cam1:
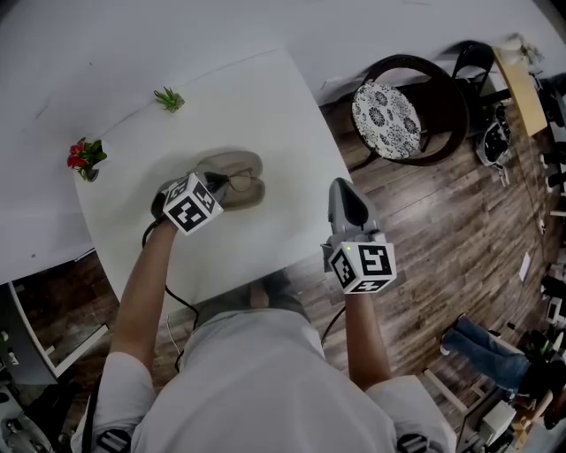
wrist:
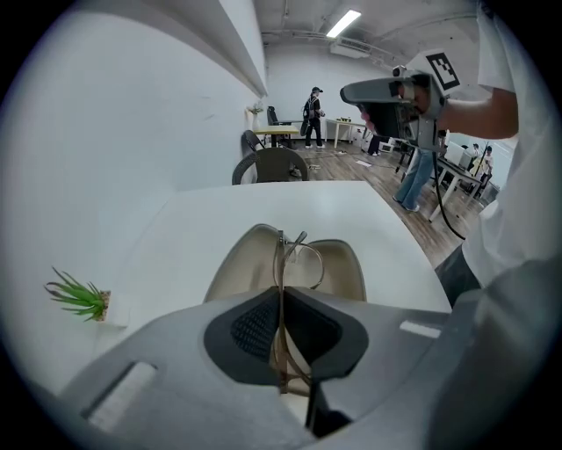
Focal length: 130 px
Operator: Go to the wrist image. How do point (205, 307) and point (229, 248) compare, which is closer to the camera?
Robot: point (205, 307)
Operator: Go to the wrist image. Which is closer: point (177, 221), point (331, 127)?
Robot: Point (177, 221) sits closer.
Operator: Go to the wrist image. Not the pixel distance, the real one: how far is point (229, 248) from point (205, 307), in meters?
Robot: That's roughly 0.150 meters.
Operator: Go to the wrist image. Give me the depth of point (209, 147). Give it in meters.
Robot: Approximately 0.575 meters.
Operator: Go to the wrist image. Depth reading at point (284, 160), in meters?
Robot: Around 1.003 meters.
